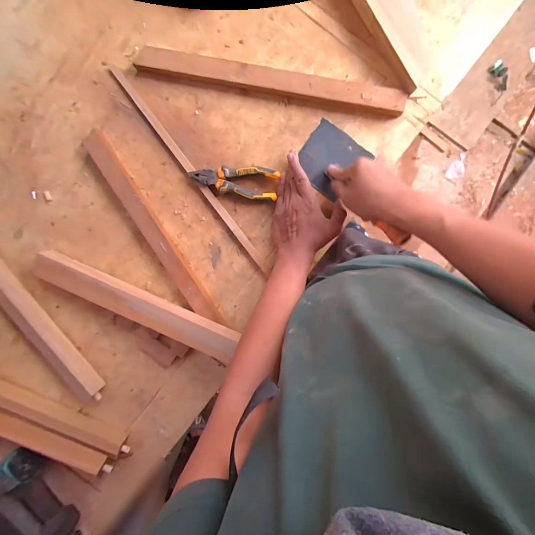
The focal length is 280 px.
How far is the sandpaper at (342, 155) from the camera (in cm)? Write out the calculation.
Edge pixels: (322, 118), (373, 158)
Actual size parallel to the image plane ≈ 11.3 cm
Apparent size = √((373 − 322)² + (158 − 118)²) = 65 px
Distance = focal length × actual size ÷ apparent size = 280 × 11.3 ÷ 65 = 48.7 cm
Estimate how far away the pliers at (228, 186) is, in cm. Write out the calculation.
Edge pixels: (188, 174), (279, 178)
Actual size parallel to the image plane ≈ 16.2 cm
Apparent size = √((279 − 188)² + (178 − 174)²) = 91 px
Distance = focal length × actual size ÷ apparent size = 280 × 16.2 ÷ 91 = 49.8 cm
